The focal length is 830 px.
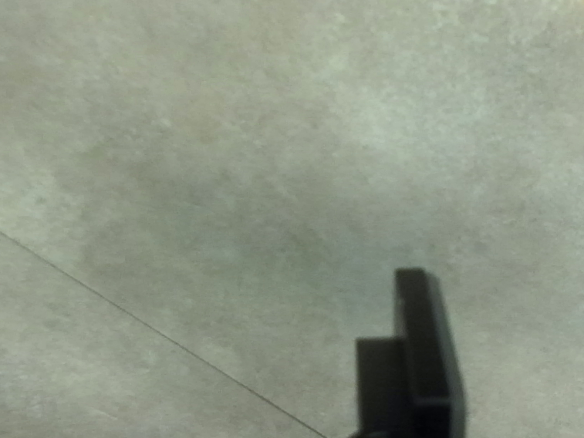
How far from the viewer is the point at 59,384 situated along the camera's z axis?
294mm

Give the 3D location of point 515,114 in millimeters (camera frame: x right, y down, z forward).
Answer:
(63, -29, 233)

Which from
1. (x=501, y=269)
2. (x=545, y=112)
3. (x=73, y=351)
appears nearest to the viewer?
(x=545, y=112)

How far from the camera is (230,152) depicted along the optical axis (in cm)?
24.5

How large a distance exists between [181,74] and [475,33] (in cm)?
8.0

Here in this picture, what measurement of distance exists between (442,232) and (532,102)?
0.048 m

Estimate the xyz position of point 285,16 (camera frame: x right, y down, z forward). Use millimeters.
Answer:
(-1, -53, 224)

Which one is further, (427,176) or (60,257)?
(60,257)

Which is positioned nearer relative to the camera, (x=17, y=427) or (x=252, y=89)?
(x=252, y=89)

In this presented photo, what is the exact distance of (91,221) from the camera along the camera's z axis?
0.852 feet

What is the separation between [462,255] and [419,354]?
14.4 cm

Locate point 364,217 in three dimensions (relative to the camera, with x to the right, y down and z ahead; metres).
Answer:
(0.022, 0.000, 0.253)

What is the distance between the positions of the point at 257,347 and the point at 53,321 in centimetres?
6.7

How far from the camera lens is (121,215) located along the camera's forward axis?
0.844 feet

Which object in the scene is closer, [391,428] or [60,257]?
[391,428]

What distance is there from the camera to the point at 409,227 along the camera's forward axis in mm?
254

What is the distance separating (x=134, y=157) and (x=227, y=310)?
59 mm

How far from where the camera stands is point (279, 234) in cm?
25.7

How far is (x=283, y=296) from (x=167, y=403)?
6.4 centimetres

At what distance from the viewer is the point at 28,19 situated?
0.229 m

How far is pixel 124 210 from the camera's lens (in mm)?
256

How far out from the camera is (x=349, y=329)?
275 mm

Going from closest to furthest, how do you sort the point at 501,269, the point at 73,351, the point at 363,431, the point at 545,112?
the point at 363,431
the point at 545,112
the point at 501,269
the point at 73,351
